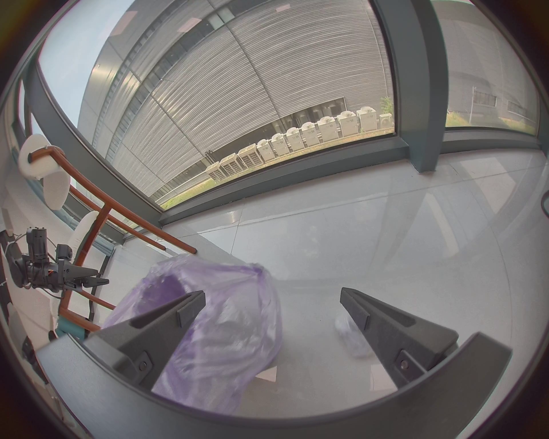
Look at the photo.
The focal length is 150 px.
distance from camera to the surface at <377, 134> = 41.0 centimetres
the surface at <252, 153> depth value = 55.7 centimetres
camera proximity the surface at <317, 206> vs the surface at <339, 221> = the surface at <339, 221>
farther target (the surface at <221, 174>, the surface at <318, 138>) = the surface at <221, 174>
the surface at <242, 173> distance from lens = 64.2 centimetres
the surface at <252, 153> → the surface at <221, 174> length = 19.7 centimetres
